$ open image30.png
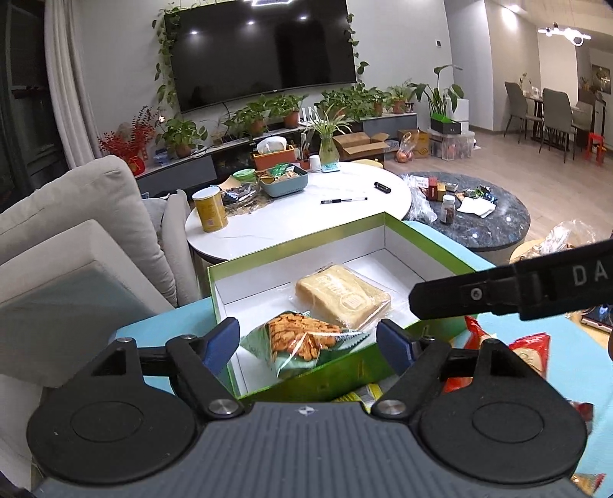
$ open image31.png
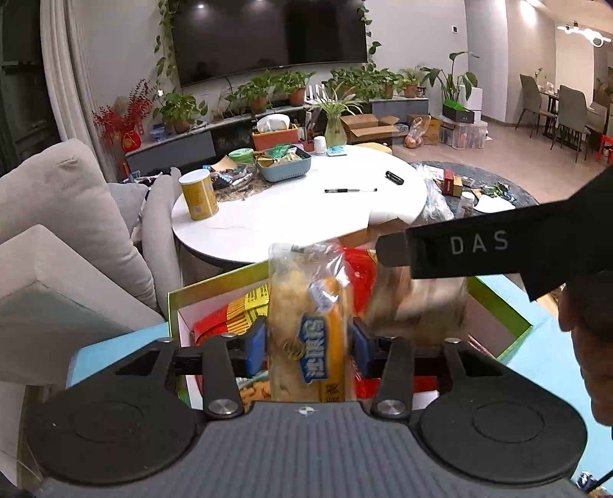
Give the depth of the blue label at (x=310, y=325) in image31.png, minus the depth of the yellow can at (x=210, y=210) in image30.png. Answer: -66.5 centimeters
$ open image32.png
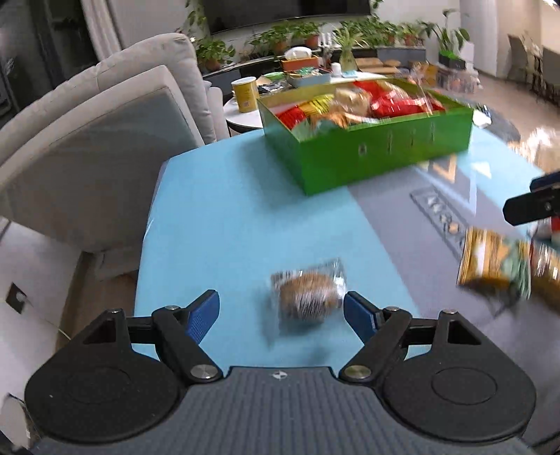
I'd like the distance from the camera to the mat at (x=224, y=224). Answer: 28.1 centimeters
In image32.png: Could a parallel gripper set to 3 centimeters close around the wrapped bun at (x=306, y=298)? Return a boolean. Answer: false
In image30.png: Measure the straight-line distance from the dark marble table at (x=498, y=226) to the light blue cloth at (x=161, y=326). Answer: 95.5 centimeters
